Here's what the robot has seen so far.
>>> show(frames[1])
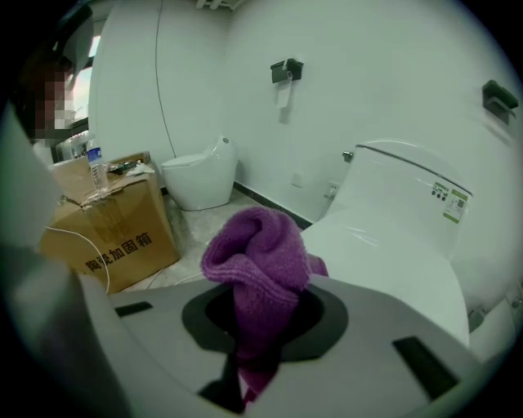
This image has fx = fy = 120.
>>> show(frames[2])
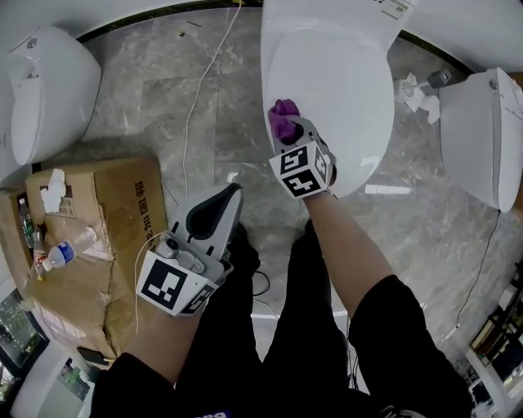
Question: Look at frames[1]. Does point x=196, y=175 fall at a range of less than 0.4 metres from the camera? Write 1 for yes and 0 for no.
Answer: 0

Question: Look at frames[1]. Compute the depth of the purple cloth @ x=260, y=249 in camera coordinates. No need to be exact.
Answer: about 0.08 metres

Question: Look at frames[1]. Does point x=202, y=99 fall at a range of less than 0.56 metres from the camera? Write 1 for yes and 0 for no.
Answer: 0

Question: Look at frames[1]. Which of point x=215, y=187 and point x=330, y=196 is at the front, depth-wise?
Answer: point x=330, y=196

